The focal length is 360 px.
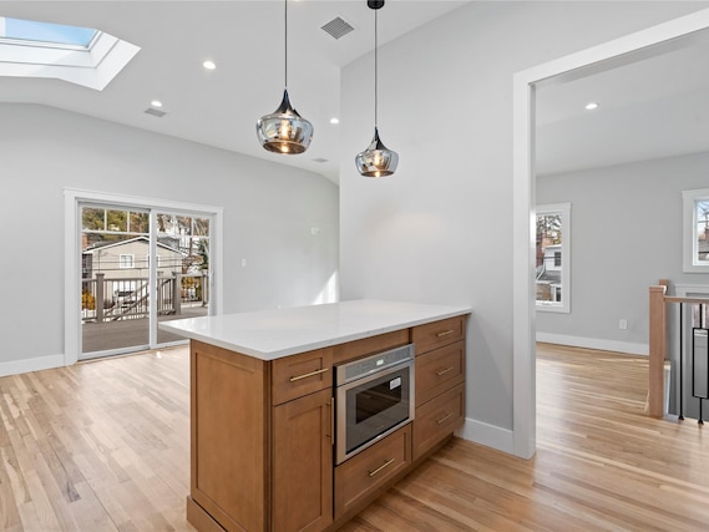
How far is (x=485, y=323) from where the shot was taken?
2.43 metres

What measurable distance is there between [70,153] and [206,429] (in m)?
4.32

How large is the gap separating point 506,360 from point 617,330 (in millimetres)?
3959

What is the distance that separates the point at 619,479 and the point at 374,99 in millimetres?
3066

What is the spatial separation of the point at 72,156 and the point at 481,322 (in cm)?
487

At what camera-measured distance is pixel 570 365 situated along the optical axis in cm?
436

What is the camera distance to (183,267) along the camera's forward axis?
5392 millimetres

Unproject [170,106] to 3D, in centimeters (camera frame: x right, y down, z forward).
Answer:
(-214, -184, 420)

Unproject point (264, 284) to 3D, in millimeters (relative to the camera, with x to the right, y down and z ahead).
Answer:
(-1548, 321, 6250)

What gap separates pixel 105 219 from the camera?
4641 mm

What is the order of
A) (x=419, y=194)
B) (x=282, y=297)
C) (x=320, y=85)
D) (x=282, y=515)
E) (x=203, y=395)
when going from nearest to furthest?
(x=282, y=515) < (x=203, y=395) < (x=419, y=194) < (x=320, y=85) < (x=282, y=297)

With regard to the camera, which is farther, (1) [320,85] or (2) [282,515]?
(1) [320,85]

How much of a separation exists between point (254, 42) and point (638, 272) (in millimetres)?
5546

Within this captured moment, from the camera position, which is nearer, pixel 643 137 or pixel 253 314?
pixel 253 314

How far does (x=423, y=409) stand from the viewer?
2.08m

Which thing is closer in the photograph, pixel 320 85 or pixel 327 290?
pixel 320 85

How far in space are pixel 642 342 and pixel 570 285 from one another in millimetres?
1147

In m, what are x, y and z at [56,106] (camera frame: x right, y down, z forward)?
(-3.40, -1.82, 4.14)

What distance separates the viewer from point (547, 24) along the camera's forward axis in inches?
85.4

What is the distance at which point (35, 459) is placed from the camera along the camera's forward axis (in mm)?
2245

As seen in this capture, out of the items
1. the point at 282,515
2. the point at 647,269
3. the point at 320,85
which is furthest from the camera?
the point at 647,269

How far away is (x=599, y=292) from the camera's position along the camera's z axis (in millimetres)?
5352

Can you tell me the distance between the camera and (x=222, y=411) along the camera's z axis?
1494mm
